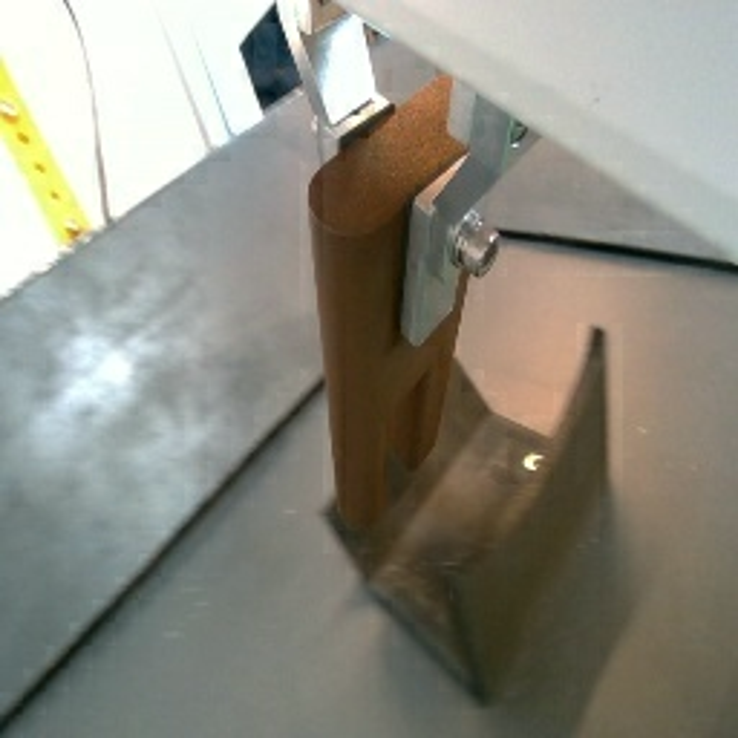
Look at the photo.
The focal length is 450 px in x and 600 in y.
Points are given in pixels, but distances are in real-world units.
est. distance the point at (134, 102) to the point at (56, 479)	0.31 m
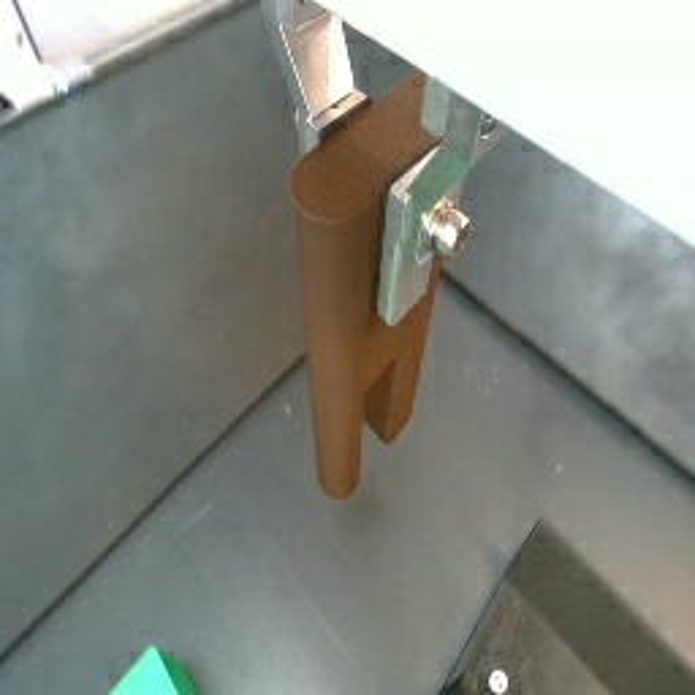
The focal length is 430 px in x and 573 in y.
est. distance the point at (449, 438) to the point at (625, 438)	0.14 m
